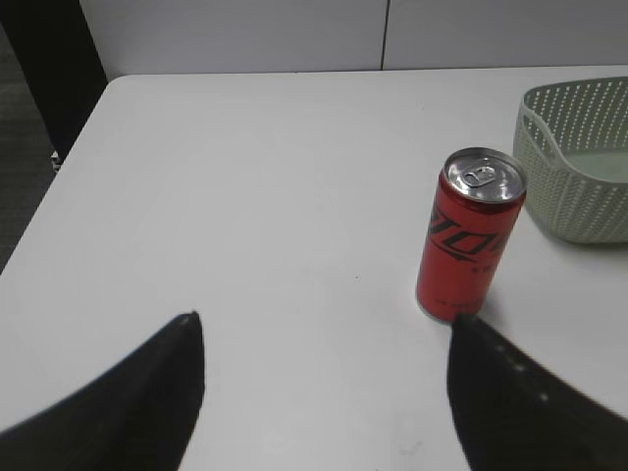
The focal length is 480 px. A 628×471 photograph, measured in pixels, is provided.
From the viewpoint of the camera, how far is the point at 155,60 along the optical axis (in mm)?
674

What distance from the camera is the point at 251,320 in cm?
40.2

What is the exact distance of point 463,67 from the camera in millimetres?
718

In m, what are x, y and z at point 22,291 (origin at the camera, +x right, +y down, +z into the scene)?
(-0.251, 0.059, 0.413)

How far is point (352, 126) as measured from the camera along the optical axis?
606 millimetres

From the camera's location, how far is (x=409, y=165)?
556 millimetres

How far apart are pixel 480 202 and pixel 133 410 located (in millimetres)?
269

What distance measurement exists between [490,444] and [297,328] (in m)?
0.31

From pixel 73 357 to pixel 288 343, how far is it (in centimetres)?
16.5

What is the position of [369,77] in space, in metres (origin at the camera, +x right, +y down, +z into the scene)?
(0.075, -0.208, 0.694)

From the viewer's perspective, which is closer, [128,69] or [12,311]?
[12,311]

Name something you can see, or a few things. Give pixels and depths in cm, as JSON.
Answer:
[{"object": "cola", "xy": [469, 238], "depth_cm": 33.1}]

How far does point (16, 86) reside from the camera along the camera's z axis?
1.91m

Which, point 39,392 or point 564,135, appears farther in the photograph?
point 564,135

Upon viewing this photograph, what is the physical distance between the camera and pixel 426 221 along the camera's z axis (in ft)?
1.61

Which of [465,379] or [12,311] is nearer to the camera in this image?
[465,379]

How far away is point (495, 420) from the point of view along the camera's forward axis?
0.304ft

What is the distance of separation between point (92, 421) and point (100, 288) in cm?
37.9
